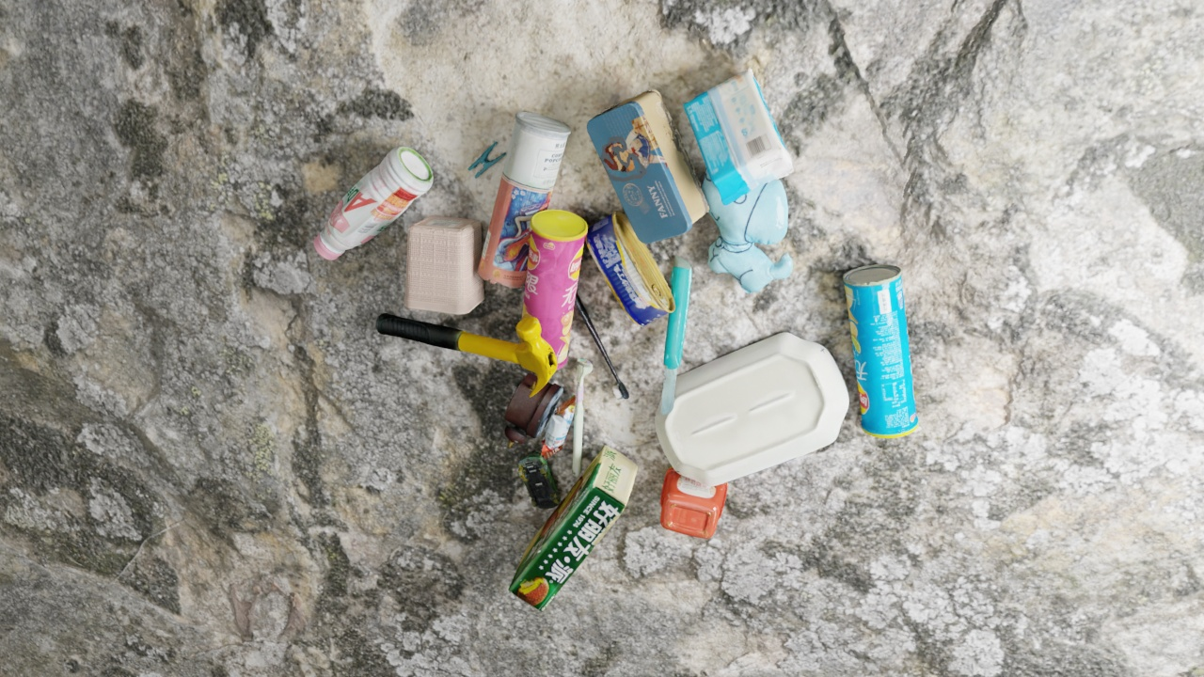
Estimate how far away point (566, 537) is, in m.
1.221
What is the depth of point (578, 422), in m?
1.228
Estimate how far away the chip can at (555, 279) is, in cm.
112.2
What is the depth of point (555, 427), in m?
1.212
